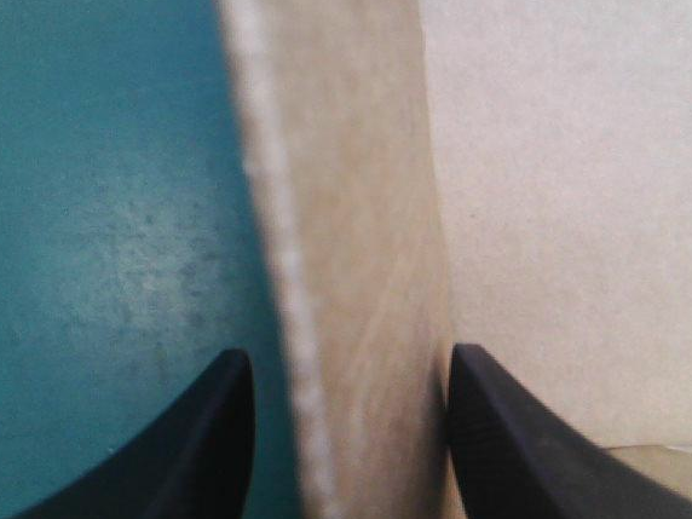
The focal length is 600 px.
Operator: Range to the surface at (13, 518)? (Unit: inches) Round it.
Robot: 3 in
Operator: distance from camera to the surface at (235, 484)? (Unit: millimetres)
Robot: 105 mm
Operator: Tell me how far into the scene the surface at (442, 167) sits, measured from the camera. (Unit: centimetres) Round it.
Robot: 16 cm
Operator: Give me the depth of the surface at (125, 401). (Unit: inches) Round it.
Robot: 7 in
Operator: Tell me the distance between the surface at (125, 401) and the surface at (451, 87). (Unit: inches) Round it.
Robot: 5 in
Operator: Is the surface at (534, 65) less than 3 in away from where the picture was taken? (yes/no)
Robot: no
